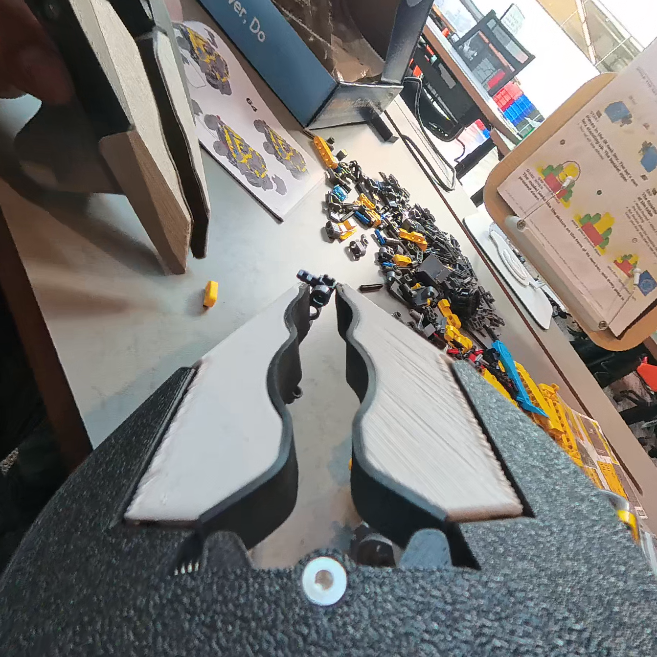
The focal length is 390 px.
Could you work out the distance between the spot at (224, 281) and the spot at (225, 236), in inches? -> Approximately 1.5 inches.
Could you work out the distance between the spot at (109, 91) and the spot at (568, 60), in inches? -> Approximately 257.2 inches.
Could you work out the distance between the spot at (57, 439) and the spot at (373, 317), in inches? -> Approximately 5.0 inches.
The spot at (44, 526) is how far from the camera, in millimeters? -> Approximately 61 millimeters.
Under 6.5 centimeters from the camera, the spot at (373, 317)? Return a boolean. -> False
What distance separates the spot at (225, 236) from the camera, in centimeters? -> Approximately 24.6 centimeters.
